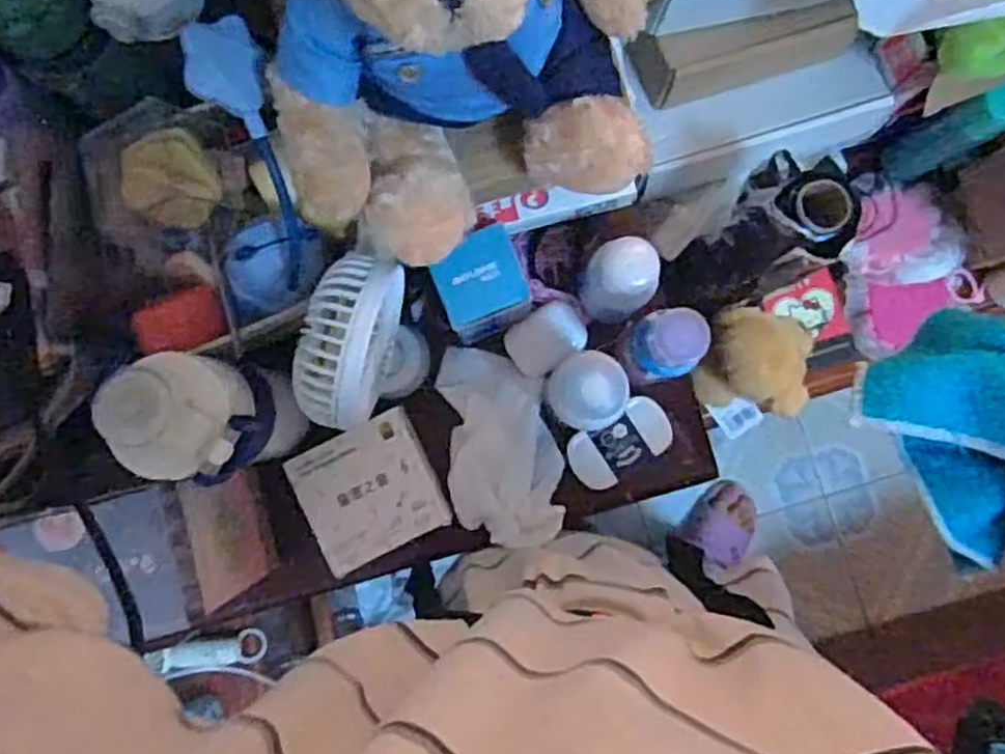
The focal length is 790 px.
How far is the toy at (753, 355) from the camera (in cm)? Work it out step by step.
Edges: (693, 373), (807, 373)
True size ≈ 9.7 cm
Size in pixels = 807 - 693 = 114 px
Distance = focal length · true size / size in pixels = 790 · 9.7 / 114 = 67.2 cm
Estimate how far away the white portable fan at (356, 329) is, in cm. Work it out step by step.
Edges: (368, 253), (324, 428)
True size ≈ 11.6 cm
Size in pixels = √((368 - 324)² + (428 - 253)²) = 180 px
Distance = focal length · true size / size in pixels = 790 · 11.6 / 180 = 50.9 cm
